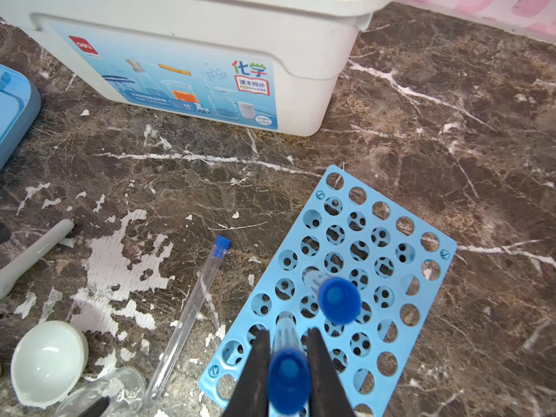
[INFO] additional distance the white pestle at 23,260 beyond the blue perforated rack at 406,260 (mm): 55
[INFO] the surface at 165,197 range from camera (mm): 273
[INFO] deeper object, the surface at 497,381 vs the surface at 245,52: surface at 497,381
